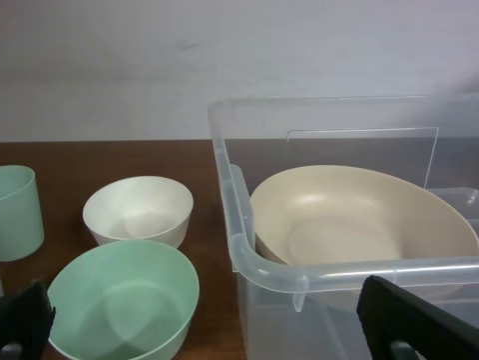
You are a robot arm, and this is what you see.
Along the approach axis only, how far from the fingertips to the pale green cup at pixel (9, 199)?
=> 19.8cm.
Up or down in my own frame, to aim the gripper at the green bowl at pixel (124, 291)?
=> Down.
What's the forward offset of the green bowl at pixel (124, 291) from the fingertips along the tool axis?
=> 15.8cm.
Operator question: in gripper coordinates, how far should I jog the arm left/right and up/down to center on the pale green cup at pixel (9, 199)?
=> 19.1cm left, 8.0cm down.
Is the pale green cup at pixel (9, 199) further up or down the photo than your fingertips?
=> Up.
